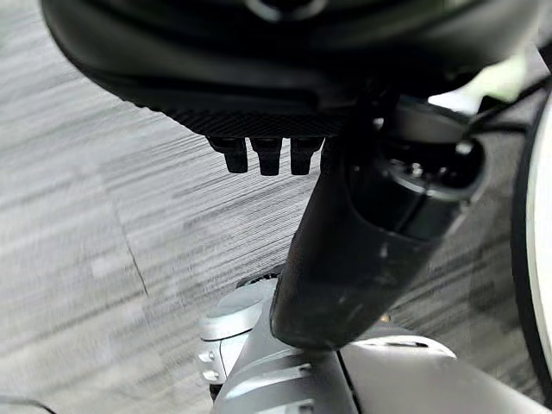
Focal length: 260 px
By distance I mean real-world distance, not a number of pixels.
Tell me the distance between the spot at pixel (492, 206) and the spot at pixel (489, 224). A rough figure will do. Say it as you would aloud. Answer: Five centimetres
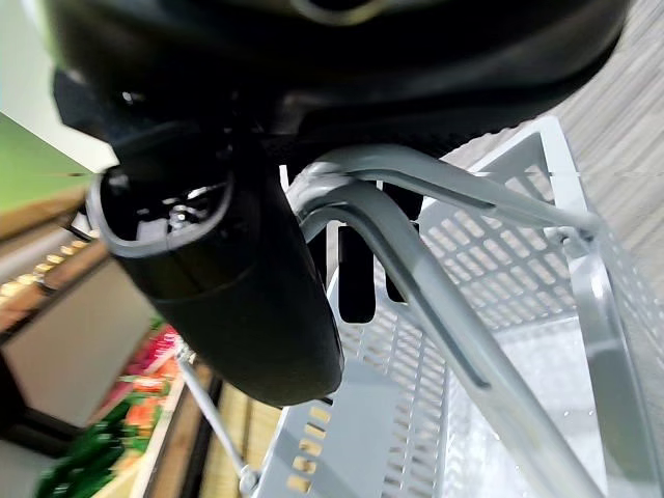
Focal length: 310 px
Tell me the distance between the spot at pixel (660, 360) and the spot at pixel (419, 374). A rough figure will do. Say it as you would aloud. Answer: Twenty-one centimetres
